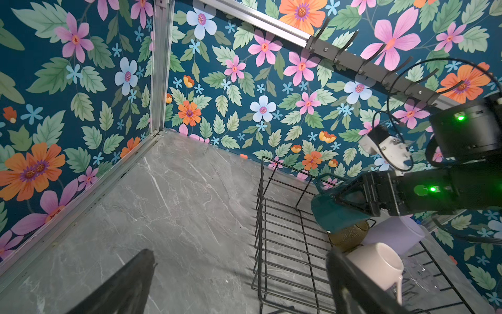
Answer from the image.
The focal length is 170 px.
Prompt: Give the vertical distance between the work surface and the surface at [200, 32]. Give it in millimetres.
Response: 312

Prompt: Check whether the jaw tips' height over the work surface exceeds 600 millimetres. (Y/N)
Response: N.

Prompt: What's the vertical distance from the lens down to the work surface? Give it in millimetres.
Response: 369

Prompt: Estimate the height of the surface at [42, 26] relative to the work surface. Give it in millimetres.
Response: 275

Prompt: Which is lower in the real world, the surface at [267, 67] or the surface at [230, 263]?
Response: surface at [230, 263]

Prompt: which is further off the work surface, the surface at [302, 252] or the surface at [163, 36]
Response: surface at [163, 36]

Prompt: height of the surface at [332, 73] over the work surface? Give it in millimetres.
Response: 346

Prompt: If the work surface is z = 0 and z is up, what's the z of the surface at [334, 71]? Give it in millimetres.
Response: 353

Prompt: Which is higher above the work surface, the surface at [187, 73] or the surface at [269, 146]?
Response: surface at [187, 73]

